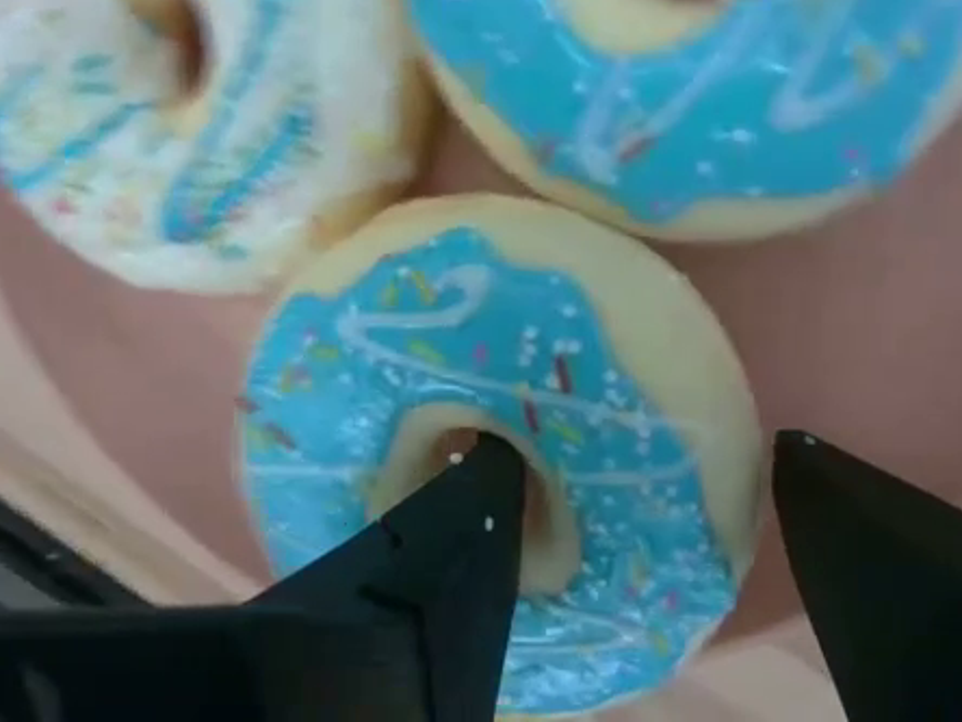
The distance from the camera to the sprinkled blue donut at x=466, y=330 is 9.1 centimeters.
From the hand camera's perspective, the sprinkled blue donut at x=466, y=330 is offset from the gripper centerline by 2.5 centimeters up.
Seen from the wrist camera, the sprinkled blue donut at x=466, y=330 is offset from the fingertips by 2.5 centimeters to the left.
